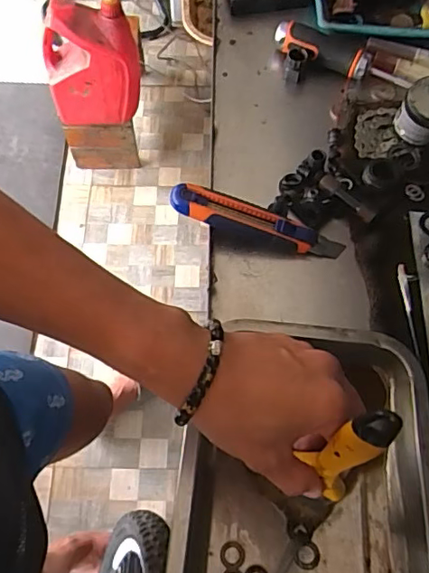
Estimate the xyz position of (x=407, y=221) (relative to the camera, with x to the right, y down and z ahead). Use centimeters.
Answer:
(19.3, -6.5, 53.8)

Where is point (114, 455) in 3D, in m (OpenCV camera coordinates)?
(-0.243, 0.411, 1.313)

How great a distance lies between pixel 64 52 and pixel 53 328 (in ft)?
3.900

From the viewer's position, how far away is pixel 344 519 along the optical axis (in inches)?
16.66

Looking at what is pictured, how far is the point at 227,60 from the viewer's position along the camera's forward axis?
0.644m

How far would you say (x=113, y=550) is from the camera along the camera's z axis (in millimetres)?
1022

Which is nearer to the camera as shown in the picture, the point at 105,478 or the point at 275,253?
the point at 275,253

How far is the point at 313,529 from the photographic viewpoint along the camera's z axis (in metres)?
0.420

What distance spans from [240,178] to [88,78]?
2.892ft

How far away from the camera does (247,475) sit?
0.442 meters

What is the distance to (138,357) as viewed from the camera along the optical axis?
312mm

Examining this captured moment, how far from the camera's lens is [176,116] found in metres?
1.768

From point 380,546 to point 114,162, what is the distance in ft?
4.729

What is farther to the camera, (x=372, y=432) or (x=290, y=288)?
(x=290, y=288)

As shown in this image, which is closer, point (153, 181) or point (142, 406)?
point (142, 406)

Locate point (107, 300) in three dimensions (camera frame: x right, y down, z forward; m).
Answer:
(-0.063, 0.008, 0.319)

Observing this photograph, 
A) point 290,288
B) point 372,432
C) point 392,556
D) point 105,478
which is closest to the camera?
point 372,432

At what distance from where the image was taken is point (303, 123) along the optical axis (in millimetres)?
599

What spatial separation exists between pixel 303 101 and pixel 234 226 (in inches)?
8.03

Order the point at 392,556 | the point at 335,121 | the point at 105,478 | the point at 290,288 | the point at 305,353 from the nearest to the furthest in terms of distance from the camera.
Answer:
the point at 305,353
the point at 392,556
the point at 290,288
the point at 335,121
the point at 105,478

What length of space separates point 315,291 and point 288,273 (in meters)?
0.033

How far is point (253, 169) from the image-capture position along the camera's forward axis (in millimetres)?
571

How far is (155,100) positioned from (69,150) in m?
0.378
